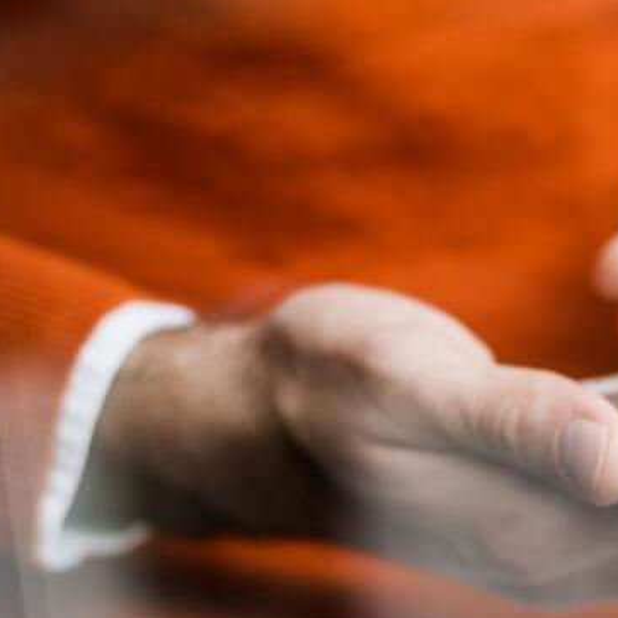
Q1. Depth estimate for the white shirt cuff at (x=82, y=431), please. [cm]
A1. Looks like 47.5 cm.

